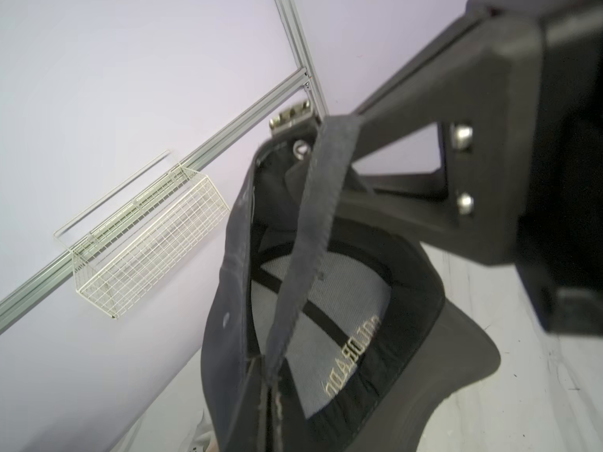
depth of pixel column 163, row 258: 58.5 centimetres
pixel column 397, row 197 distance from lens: 11.2 centimetres
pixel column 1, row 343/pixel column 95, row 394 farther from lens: pixel column 95, row 394
